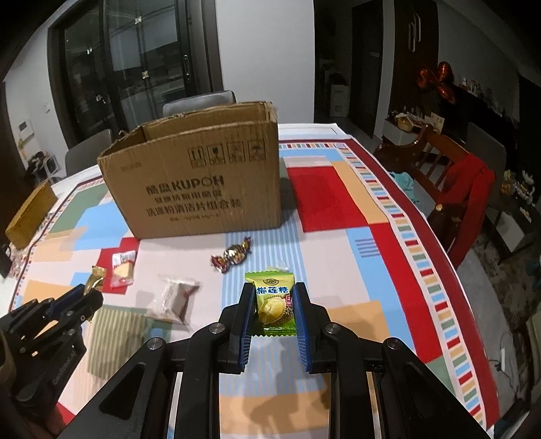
spatial distance the surface at (x=141, y=179) to the surface at (x=111, y=211): 24.7 cm
3D dist the surface at (x=446, y=248) to the surface at (x=394, y=83): 220.2 cm
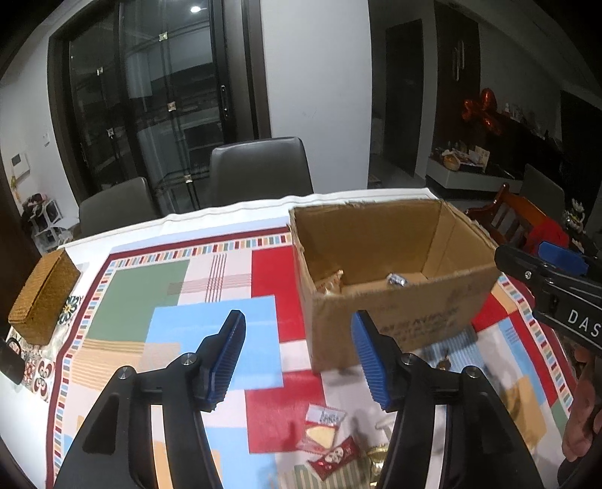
spatial distance the surface at (x=284, y=257) to the surface at (x=385, y=120): 346.2 cm
3D dist the surface at (x=184, y=366) to the surface at (x=139, y=283): 44.7 cm
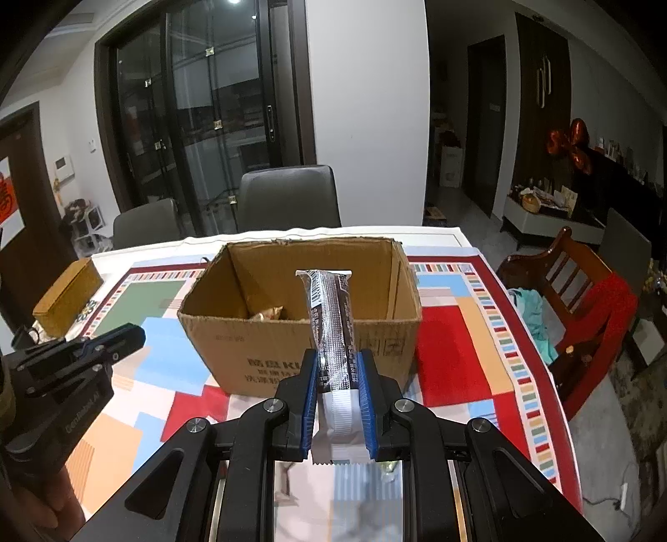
spatial distance the surface at (x=349, y=383) to the surface at (x=283, y=277): 27.3 cm
3D dist the surface at (x=471, y=174) to the surface at (x=217, y=101): 298.3 cm
